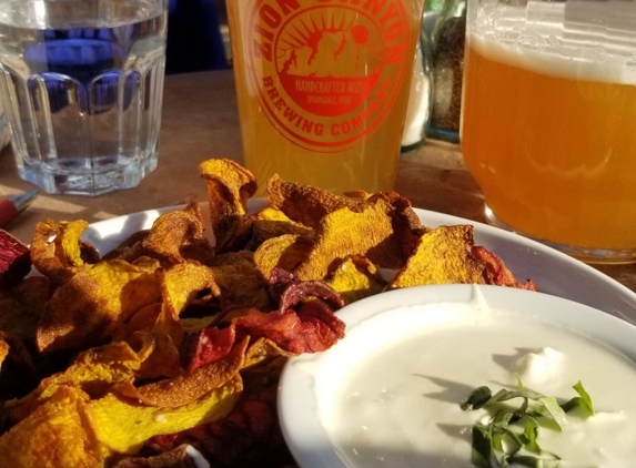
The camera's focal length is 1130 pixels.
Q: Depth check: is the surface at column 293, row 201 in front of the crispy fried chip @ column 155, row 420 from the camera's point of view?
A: No.
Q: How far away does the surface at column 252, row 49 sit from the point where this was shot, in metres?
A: 0.465 metres.
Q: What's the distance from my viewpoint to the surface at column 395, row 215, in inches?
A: 16.1 inches.
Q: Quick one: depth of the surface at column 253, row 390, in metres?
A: 0.353 metres.
